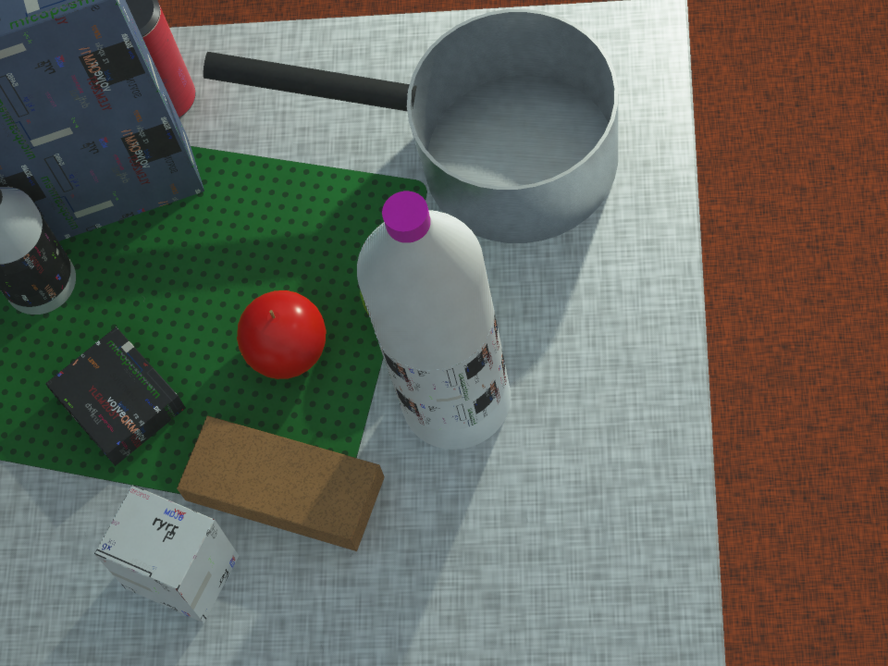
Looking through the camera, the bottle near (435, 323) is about 4.2 ft away.
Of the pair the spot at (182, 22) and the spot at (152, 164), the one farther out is the spot at (182, 22).
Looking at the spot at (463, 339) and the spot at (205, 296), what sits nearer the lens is the spot at (463, 339).
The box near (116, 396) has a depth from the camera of 4.9 ft.
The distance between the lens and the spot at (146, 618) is 4.7 ft.
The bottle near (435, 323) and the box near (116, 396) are 1.1 ft apart.
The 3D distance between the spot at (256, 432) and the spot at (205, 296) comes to 0.5 ft.
